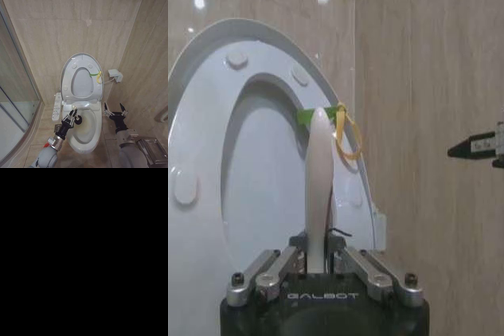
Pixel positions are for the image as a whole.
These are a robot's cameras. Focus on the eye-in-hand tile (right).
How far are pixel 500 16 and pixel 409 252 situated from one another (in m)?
0.501

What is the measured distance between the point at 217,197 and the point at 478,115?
612mm

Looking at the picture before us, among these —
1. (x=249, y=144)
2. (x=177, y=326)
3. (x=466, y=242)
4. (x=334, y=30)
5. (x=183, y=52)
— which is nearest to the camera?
(x=177, y=326)

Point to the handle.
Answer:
[320, 184]

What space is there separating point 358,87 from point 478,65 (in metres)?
0.432

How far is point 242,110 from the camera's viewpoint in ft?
1.530

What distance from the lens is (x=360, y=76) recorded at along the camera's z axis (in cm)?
101.5

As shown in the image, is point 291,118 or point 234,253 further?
point 291,118

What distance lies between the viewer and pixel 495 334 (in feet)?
1.965

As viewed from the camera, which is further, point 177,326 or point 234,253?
point 234,253

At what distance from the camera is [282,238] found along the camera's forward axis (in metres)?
0.474

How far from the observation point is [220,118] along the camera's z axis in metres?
0.392

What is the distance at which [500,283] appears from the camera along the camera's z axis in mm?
599

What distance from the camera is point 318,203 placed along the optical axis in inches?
6.98

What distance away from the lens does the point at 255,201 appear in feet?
1.482

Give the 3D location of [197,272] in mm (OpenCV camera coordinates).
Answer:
(-180, 102, 317)

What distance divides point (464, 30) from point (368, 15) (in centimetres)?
41.5

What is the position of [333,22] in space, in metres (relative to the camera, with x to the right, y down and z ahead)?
(-0.014, -0.397, 0.939)
